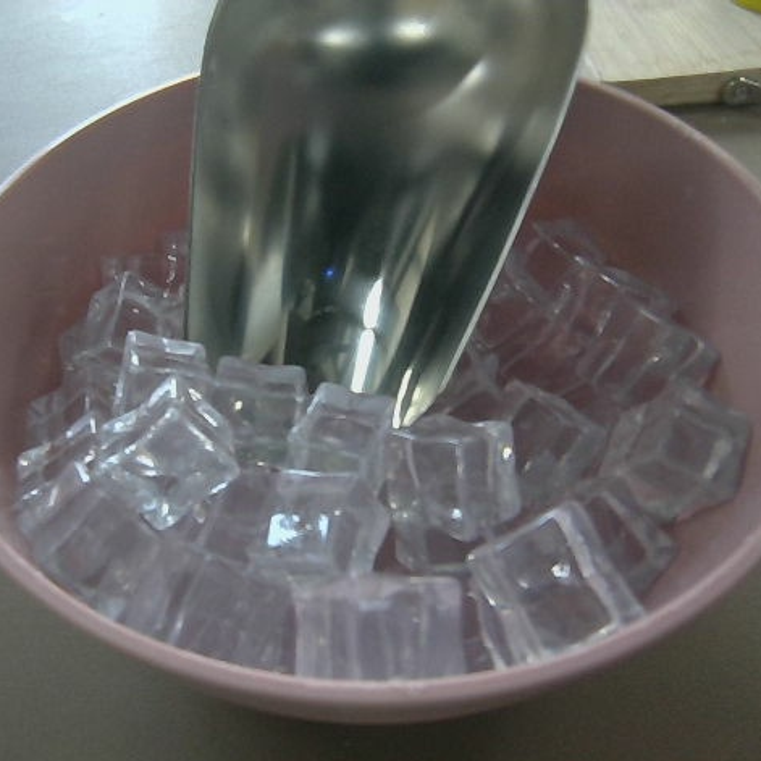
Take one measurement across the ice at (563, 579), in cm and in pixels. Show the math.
Actual size ≈ 2.6 cm
Edge pixels: (496, 613), (607, 558)
Apparent size = √((607 − 496)² + (613 − 558)²) = 124 px
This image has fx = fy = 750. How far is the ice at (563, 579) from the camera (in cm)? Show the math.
Depth = focal length × actual size ÷ apparent size = 750 × 2.6 ÷ 124 = 15.7 cm
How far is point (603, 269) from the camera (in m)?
0.21
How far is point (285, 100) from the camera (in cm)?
18.9
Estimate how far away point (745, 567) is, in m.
0.13
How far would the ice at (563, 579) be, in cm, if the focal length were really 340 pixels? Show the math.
Depth = focal length × actual size ÷ apparent size = 340 × 2.6 ÷ 124 = 7.1 cm
